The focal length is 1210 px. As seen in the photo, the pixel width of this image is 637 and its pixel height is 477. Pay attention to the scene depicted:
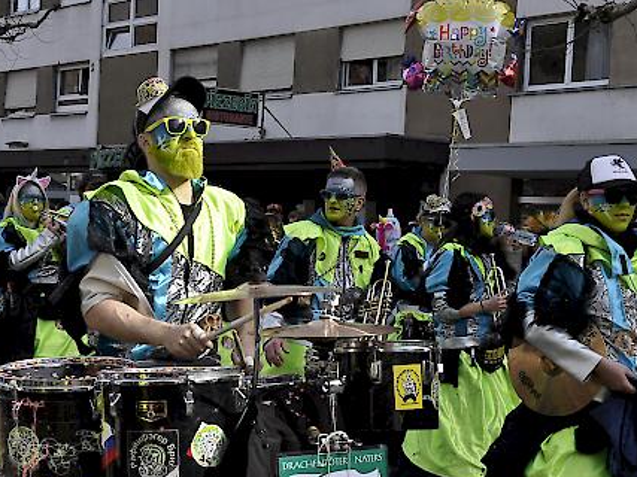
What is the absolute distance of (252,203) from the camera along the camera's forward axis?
4.07m

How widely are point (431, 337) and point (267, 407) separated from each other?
4.56 metres

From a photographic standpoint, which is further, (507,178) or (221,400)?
(507,178)

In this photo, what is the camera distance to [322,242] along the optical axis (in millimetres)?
7350

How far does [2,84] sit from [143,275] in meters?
26.2

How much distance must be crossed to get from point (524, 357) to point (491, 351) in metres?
3.37

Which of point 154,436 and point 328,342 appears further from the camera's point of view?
point 328,342

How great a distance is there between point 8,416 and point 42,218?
6.79 meters

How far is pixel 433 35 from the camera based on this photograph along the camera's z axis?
9.70m

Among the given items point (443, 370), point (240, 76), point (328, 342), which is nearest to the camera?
point (328, 342)

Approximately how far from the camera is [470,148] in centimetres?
1733

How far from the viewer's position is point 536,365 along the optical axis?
418 centimetres

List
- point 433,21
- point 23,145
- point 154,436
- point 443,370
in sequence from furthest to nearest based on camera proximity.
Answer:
point 23,145, point 433,21, point 443,370, point 154,436

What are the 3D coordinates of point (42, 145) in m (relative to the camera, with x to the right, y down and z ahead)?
(-6.23, -2.10, 27.23)

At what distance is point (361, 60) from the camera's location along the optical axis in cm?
2003

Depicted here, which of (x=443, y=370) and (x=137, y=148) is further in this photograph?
(x=443, y=370)

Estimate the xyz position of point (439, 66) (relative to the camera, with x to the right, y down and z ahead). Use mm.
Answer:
(957, -1365, 9624)

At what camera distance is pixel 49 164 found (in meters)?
26.5

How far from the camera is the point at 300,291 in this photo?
128 inches

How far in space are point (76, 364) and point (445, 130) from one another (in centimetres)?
1536

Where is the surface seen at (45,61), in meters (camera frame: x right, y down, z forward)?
(-6.16, -3.99, 27.24)

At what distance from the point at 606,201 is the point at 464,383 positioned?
10.9 feet

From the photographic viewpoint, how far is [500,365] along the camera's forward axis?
7.64 meters
